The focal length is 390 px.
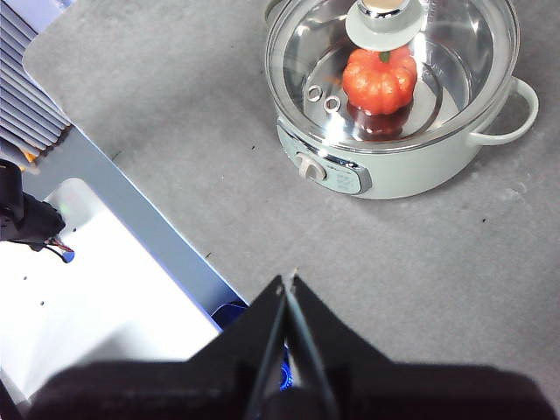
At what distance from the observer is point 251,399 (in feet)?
0.233

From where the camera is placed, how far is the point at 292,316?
0.109 m

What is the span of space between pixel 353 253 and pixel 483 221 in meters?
0.149

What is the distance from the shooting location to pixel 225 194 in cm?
52.8

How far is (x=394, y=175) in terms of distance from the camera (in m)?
0.390

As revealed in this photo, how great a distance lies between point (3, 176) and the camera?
1.503ft

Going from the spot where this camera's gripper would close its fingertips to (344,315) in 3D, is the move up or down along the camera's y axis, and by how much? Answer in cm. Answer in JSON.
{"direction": "down", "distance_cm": 9.4}

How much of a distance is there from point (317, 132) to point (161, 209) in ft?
0.879

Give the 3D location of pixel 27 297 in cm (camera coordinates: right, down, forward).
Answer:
(-34.9, 11.9, 53.2)

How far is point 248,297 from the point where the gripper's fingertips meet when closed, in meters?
0.352

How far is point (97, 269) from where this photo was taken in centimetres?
52.6

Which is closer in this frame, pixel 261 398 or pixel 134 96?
pixel 261 398

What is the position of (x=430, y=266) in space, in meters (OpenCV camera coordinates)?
(0.160, 0.064, 0.441)

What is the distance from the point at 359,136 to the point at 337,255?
0.147 m

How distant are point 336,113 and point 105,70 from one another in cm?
40.6

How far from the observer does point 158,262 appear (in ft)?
1.682

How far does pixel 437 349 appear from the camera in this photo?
412mm

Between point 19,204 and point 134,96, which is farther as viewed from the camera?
point 134,96

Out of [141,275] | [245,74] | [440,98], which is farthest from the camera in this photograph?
[245,74]

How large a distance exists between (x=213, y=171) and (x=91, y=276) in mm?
212

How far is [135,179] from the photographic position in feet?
1.852

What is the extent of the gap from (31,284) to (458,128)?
55.8 centimetres

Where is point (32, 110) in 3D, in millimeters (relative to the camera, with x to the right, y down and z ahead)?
(-951, -367, 1482)

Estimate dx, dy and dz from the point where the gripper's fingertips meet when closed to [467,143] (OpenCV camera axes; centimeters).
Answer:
(16.7, -8.7, 23.3)

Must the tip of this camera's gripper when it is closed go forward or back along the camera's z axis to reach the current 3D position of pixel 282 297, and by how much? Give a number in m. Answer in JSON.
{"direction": "back", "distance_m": 0.023}

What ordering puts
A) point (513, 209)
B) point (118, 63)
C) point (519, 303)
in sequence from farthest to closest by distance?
point (118, 63) > point (513, 209) > point (519, 303)

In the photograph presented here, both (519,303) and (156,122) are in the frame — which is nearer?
(519,303)
